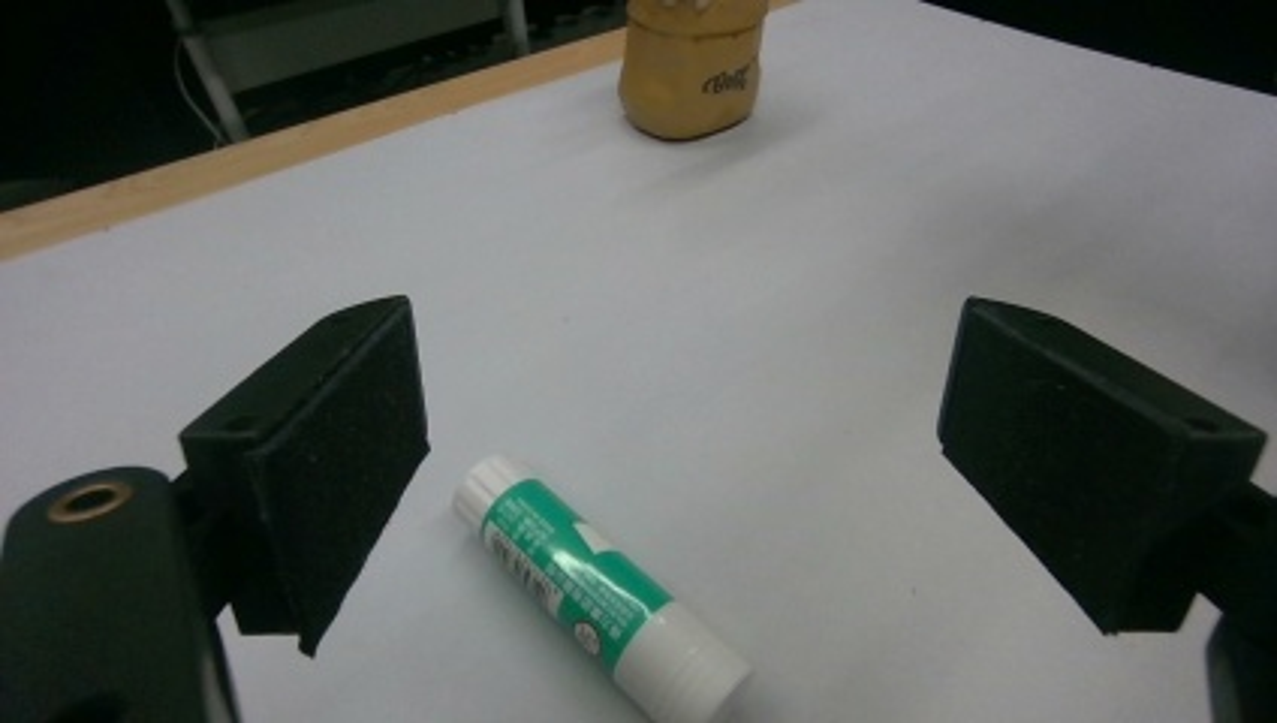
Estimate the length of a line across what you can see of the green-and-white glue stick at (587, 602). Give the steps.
Real size ≈ 2.4 cm
Opposite edges: (564, 627), (628, 559)
Size in pixels = √((628 - 564)² + (627 - 559)²) = 93 px
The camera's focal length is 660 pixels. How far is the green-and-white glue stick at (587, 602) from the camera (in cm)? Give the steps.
Depth = focal length × real size / size in pixels = 660 × 2.4 / 93 = 17.0 cm
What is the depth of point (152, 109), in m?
1.405
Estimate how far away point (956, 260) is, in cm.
30.0
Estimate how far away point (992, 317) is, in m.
0.091
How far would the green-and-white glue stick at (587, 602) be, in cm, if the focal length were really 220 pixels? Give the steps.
Depth = focal length × real size / size in pixels = 220 × 2.4 / 93 = 5.7 cm
